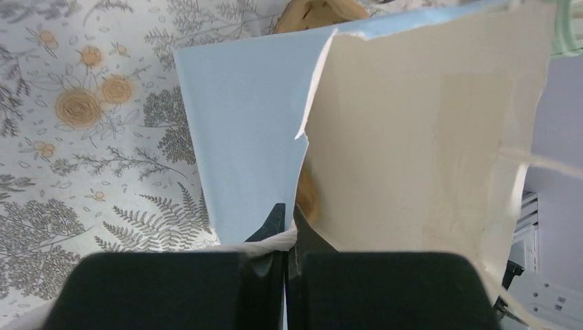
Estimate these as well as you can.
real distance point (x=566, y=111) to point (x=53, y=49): 84.6 centimetres.
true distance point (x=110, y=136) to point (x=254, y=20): 21.9 centimetres.
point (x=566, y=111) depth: 59.2 centimetres.
